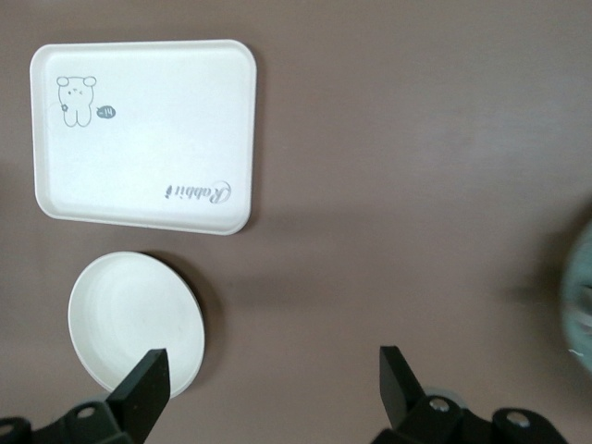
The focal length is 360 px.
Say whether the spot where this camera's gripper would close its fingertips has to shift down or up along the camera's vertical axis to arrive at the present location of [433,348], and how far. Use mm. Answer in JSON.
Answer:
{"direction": "down", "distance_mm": 77}

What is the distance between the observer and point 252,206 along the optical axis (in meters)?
0.414

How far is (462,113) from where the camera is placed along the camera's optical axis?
35.4 centimetres

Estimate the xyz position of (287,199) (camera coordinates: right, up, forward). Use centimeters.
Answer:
(-1.3, 2.7, 40.4)

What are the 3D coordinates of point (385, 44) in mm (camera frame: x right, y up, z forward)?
(88, 181, 361)

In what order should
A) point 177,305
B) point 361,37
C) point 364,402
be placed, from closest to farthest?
point 361,37 < point 364,402 < point 177,305

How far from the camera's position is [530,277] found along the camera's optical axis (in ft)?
1.181

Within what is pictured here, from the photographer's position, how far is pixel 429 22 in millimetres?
350

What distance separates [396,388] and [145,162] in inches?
15.75

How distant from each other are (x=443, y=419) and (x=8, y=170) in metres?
0.591

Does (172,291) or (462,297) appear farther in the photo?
(172,291)

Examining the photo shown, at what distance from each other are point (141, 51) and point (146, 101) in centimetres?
5.7

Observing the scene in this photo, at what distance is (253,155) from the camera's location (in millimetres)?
406

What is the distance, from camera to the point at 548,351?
36.6cm

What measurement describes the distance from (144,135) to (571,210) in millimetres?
466

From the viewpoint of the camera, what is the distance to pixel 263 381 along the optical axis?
0.441 m

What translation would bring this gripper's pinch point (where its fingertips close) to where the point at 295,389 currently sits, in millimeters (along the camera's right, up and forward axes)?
(7, -142, 269)

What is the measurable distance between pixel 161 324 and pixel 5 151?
31.6 centimetres

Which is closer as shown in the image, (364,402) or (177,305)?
(364,402)

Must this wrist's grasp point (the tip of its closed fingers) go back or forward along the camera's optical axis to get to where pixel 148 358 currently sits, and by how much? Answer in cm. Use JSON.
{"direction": "back", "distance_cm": 2.7}

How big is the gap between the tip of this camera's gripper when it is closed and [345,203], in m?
0.250

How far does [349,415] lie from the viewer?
16.61 inches

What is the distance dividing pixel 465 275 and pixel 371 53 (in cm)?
25.0

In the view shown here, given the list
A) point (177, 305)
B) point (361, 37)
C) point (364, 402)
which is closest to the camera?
point (361, 37)

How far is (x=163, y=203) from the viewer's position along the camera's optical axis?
17.02 inches

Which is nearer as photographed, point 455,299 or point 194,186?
point 455,299

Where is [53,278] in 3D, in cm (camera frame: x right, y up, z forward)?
(-33.9, -7.7, 49.0)
